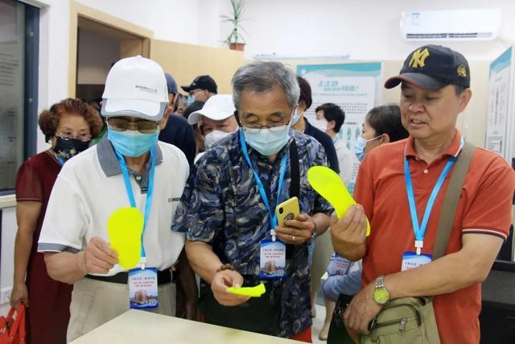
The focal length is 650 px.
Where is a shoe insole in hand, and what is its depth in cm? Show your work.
Pixel: (331, 189)
Edges: (312, 167), (369, 234)
Size in the image = sqrt((369 - 312)**2 + (234 - 167)**2) = 88 px
True size ~ 25.7 cm
Distance from the camera = focal length * true size / size in the image = 650 * 25.7 / 88 = 189.8 cm
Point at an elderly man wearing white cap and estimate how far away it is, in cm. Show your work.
Pixel: (215, 120)
Edges: (195, 160), (228, 94)
Size in the image = sqrt((228 - 195)**2 + (160 - 94)**2) = 74 px
True size ~ 36.9 cm
Distance from the camera = focal length * true size / size in the image = 650 * 36.9 / 74 = 324.1 cm
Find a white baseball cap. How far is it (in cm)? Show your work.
Pixel: (135, 89)
Edges: (104, 92), (166, 88)
Size in the image = sqrt((166 - 104)**2 + (92 - 88)**2) = 62 px
True size ~ 19.7 cm
Distance from the camera = focal length * true size / size in the image = 650 * 19.7 / 62 = 206.5 cm
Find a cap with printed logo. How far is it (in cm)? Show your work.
Pixel: (433, 68)
Edges: (385, 82), (468, 66)
Size in the image = sqrt((468 - 385)**2 + (82 - 66)**2) = 85 px
True size ~ 25.9 cm
Distance from the camera = focal length * true size / size in the image = 650 * 25.9 / 85 = 198.1 cm
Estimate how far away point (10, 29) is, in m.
3.973
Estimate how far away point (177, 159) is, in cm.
222.5
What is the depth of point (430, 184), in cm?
200.4
